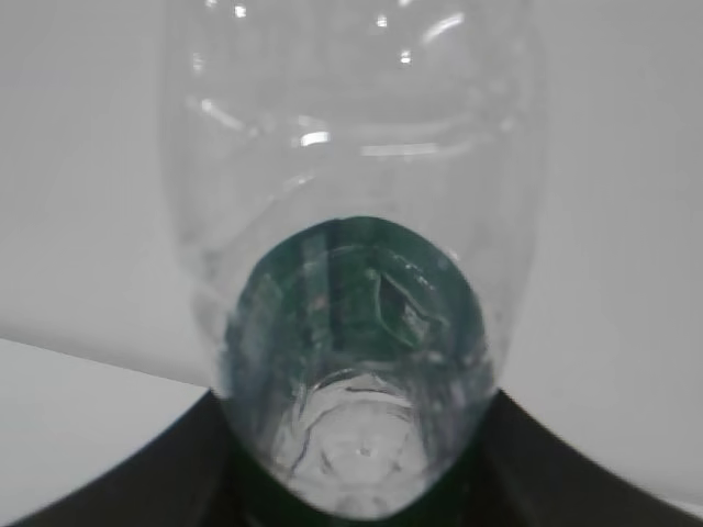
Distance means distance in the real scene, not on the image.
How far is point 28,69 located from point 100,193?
0.149 m

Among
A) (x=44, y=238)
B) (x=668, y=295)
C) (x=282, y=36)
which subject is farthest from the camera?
(x=44, y=238)

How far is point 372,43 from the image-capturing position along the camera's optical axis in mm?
368

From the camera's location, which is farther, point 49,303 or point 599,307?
point 49,303

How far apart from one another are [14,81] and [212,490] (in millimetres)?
670

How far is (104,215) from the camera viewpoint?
0.617m

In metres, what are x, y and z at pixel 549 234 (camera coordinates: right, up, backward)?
(0.171, 0.008, -0.471)

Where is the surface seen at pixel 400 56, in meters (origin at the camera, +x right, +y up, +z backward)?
(0.032, 0.128, -0.371)

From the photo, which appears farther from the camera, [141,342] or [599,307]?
[141,342]

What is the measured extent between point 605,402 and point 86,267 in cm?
58.2

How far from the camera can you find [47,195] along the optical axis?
63.3 centimetres

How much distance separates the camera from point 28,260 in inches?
26.37

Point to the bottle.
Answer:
(352,164)

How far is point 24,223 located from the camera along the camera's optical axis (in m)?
0.655

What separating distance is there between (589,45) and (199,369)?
0.522 metres

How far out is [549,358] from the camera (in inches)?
19.85

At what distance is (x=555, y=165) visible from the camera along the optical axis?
453 mm

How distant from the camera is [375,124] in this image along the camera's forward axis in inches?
15.01
